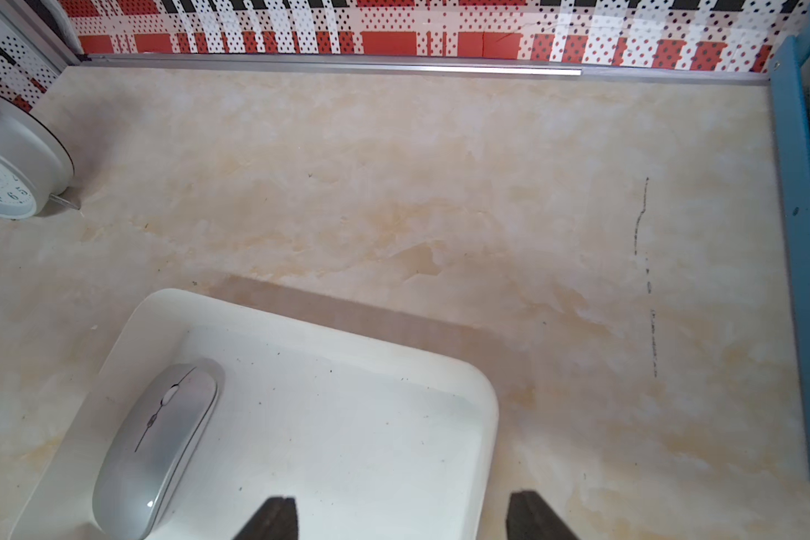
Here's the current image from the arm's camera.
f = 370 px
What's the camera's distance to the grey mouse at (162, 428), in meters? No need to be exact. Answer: Somewhere near 0.25 m.
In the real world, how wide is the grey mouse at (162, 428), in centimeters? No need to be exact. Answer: It measures about 5 cm.
